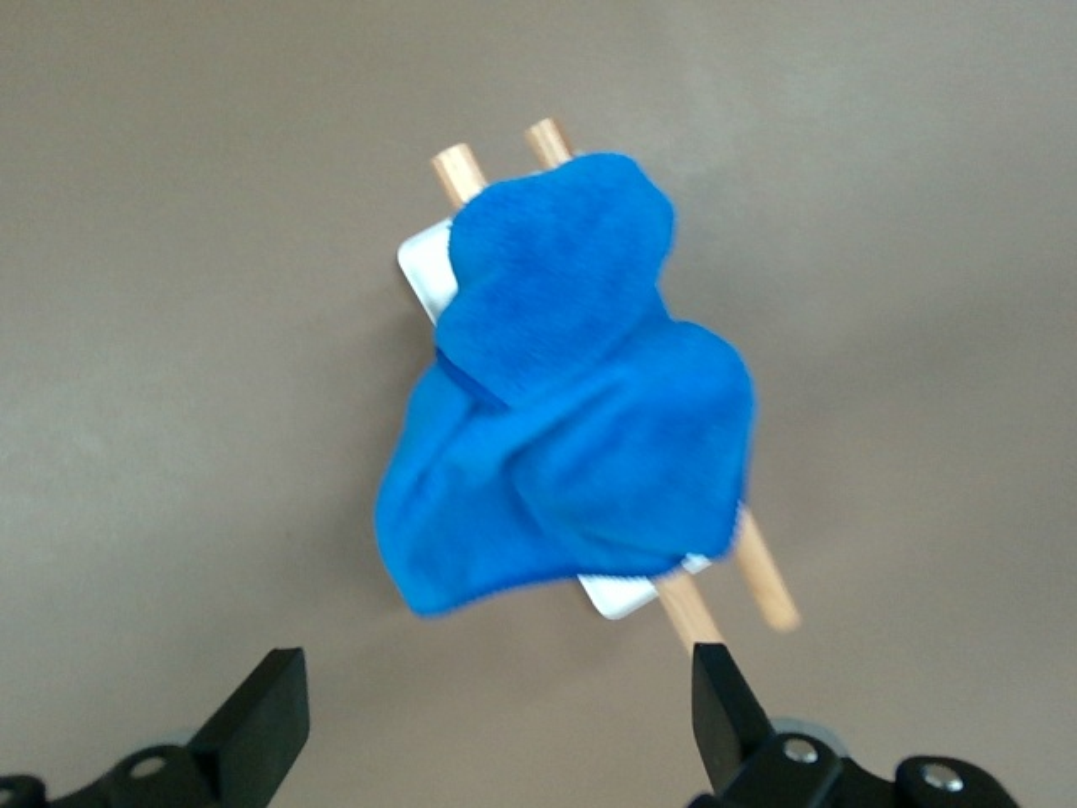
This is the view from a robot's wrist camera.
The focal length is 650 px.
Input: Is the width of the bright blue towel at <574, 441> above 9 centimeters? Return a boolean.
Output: True
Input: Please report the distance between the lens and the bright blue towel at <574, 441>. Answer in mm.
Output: Approximately 229 millimeters
